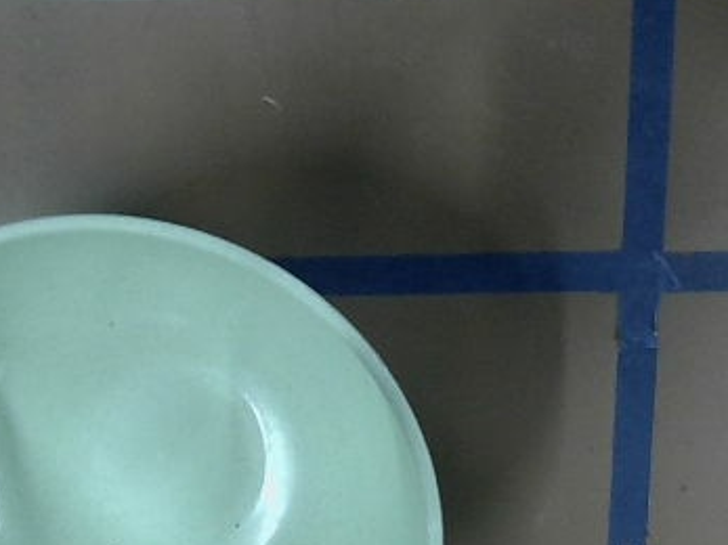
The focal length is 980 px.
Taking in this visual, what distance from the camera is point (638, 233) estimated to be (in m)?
0.239

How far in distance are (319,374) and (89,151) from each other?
77 millimetres

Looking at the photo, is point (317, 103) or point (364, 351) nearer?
point (364, 351)

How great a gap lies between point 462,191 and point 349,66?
1.57 inches

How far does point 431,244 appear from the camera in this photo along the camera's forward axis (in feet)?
0.783

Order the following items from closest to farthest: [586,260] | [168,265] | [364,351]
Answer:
[364,351] → [168,265] → [586,260]

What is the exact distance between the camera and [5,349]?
0.775 feet

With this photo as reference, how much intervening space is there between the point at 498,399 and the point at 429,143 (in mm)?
66

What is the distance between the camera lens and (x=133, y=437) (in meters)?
0.242

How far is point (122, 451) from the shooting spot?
0.798ft

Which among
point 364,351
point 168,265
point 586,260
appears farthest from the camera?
point 586,260

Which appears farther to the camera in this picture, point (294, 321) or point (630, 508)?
point (630, 508)

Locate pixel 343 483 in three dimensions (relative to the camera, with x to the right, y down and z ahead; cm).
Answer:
(-0.5, 5.0, 23.0)

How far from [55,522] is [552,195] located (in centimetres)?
15.0

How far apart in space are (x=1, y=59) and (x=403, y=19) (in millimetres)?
95

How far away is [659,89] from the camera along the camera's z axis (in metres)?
0.234

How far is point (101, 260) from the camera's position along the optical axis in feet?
0.716

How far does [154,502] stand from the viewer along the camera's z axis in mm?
245

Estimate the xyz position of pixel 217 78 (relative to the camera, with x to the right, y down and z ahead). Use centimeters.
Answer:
(-3.5, -4.6, 23.2)

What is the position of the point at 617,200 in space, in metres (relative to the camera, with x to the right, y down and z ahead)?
(0.061, -0.017, 0.238)

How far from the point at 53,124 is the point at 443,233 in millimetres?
97

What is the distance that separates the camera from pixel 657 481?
0.815 feet

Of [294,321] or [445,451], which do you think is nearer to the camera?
[294,321]
